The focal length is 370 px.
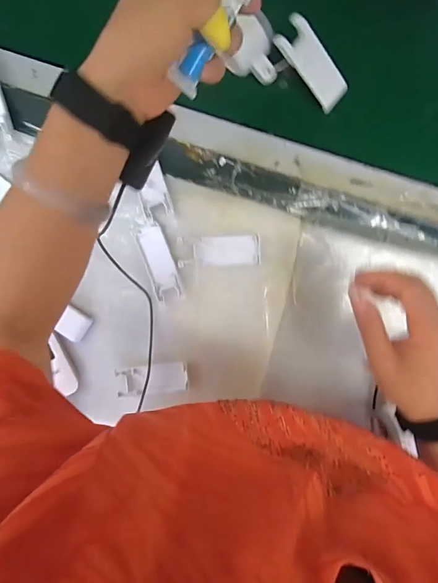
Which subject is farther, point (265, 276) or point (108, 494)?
point (265, 276)

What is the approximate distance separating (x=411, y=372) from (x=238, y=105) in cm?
38.6

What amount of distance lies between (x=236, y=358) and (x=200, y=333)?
0.193 feet

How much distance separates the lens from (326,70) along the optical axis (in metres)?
0.451

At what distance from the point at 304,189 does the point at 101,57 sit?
307mm

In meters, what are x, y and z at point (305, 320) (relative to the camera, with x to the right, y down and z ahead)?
(0.116, 0.039, 0.499)

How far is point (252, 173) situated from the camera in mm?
488

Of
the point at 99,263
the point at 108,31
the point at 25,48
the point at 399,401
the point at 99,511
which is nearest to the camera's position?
the point at 99,511

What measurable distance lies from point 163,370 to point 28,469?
31.6 centimetres

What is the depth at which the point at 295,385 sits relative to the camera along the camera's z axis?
1.621 feet

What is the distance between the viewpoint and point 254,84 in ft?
1.570

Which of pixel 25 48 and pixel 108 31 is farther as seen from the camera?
pixel 25 48

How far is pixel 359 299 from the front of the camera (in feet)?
1.076

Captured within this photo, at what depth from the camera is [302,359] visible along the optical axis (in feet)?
1.633

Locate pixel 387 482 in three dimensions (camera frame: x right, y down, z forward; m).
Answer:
(0.120, 0.136, 0.266)

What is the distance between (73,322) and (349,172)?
16.36 inches

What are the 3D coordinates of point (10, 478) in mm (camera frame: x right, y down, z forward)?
(-95, 85, 170)

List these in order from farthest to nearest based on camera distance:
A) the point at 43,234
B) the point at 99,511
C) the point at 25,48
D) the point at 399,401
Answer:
the point at 25,48, the point at 399,401, the point at 43,234, the point at 99,511

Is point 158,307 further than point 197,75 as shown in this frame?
Yes

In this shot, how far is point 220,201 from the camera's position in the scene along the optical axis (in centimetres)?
49.2

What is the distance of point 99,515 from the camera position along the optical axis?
164 millimetres

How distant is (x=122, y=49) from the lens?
0.241 metres

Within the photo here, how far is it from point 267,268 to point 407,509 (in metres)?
0.305
